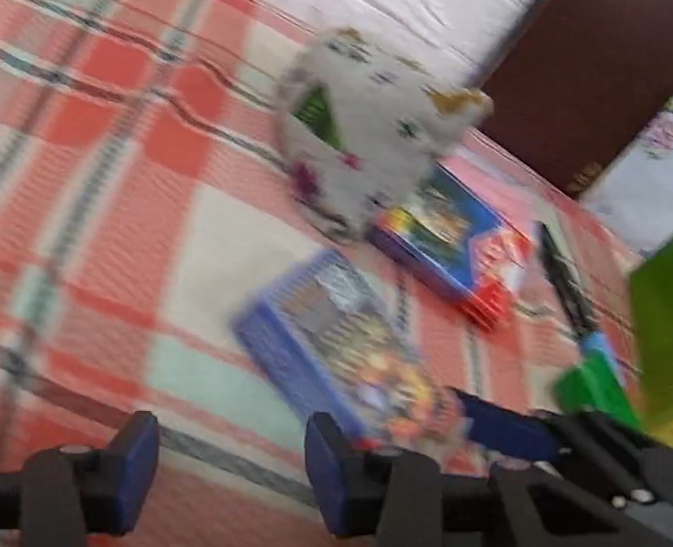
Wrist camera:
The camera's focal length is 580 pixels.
**Question:** Please compute the straight-line distance between the point at (258, 319) and the point at (585, 350). Measure in millimetres. Reply in plain English.
**Answer:** Around 250 millimeters, point to point.

**Question:** Check which of the point at (117, 374) and the point at (634, 130) is farther from the camera. Reply in plain English.
**Answer:** The point at (634, 130) is the more distant one.

**Question:** Give the 3D distance separating the point at (618, 478) and the point at (269, 128). Measure in millimetres. Reply in plain English.
**Answer:** The distance is about 231 millimeters.

**Question:** What's the range from the camera to the point at (258, 319) (millimetres)? Reply in plain English.
**Answer:** It's roughly 198 millimeters from the lens.

**Question:** Distance from the point at (311, 536) to the point at (634, 130) (millimetres)? Reply in plain English.
**Answer:** Around 510 millimeters, point to point.

**Question:** What's the camera depth reading for the point at (311, 536) (millimetres)? Reply in plain English.
**Answer:** Approximately 174 millimeters.

